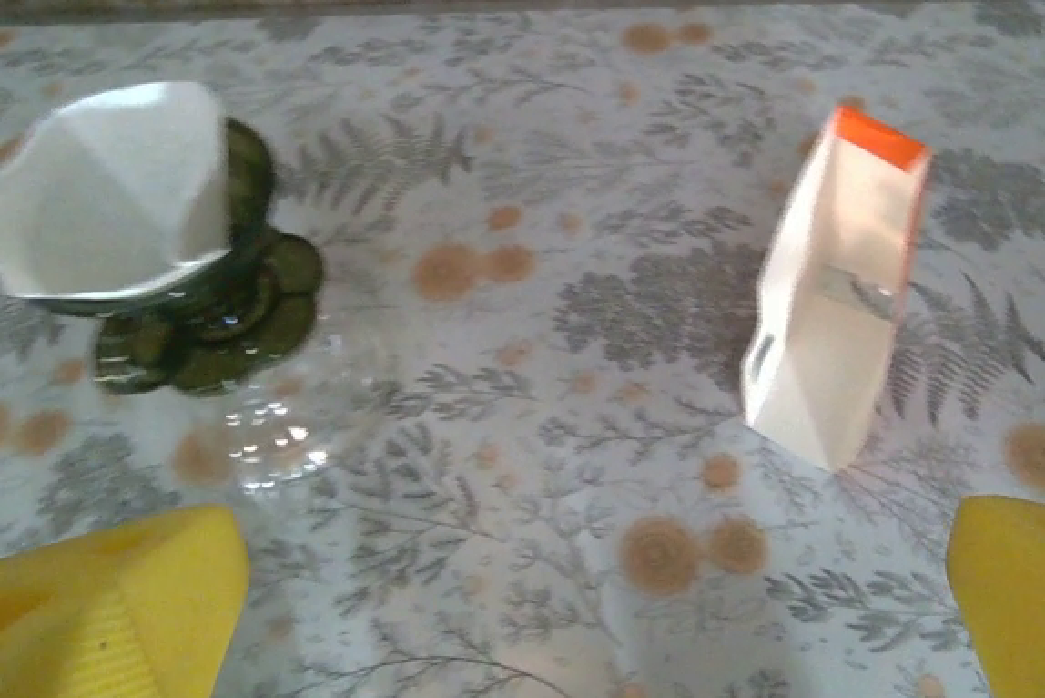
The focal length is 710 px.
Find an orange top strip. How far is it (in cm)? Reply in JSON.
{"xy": [860, 130], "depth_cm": 35.2}
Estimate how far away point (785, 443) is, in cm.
39.4
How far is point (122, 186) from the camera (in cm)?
29.5
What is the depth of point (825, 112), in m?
0.536
